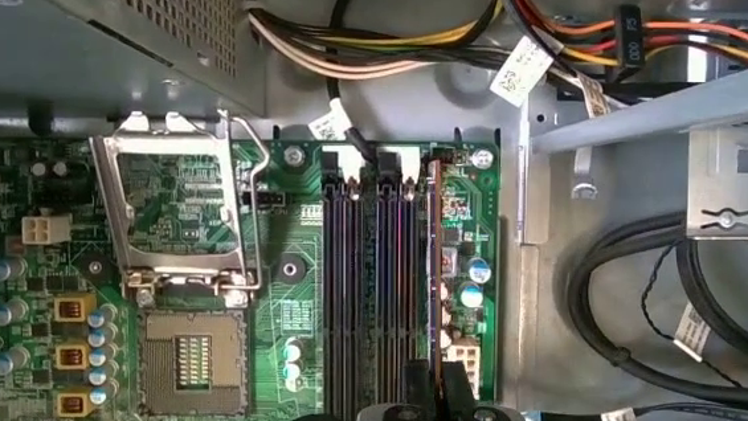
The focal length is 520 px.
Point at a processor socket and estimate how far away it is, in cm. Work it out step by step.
Pixel: (187, 355)
Opposite edges: (142, 362), (245, 362)
Size in pixels = 245 − 142 = 103 px
Real size ≈ 4.0 cm
Depth = focal length × real size / size in pixels = 520 × 4.0 / 103 = 20.2 cm
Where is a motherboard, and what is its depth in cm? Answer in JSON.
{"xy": [293, 289], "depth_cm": 20.2}
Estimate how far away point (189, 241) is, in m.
0.200
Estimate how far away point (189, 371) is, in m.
0.202
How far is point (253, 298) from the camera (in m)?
0.202
